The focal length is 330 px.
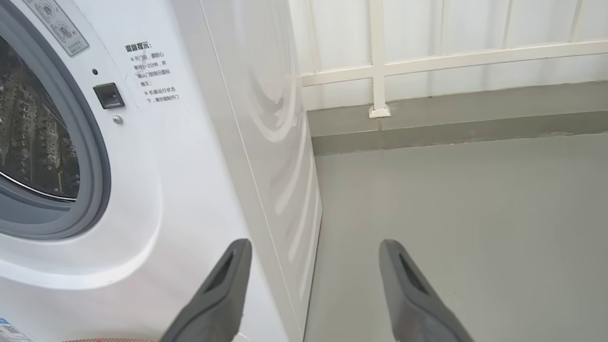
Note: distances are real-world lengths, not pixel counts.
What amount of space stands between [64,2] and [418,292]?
33.2 centimetres

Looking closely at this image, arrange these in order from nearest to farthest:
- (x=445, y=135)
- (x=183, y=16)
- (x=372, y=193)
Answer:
(x=183, y=16), (x=372, y=193), (x=445, y=135)

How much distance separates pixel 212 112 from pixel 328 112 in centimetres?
97.7

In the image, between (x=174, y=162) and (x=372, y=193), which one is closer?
(x=174, y=162)

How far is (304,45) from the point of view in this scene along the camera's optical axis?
3.587 ft

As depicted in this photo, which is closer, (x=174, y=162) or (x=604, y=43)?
(x=174, y=162)

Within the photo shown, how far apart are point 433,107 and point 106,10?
109.0 centimetres

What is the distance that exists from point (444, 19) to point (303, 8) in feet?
1.458

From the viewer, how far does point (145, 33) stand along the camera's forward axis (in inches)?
9.93

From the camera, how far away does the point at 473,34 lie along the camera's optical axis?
1.069m

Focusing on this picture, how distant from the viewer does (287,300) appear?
1.529ft

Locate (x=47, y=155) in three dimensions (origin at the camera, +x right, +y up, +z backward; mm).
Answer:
(-450, 27, -560)

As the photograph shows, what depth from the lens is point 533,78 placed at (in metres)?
1.146

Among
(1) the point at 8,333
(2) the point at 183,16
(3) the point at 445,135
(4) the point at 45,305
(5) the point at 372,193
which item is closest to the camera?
(2) the point at 183,16

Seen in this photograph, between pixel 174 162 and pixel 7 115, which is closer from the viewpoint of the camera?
pixel 174 162

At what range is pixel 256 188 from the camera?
38.1 cm

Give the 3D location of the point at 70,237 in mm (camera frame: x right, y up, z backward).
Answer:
(-312, -89, -422)

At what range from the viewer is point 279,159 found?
48.2cm

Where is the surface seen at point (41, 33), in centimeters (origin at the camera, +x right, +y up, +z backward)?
(-22.7, 11.9, -28.0)

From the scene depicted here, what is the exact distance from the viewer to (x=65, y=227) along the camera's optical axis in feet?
1.326

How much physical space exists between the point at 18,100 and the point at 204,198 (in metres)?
0.503

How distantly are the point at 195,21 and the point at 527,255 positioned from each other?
2.255ft

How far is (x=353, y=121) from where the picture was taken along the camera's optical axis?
1.139 m
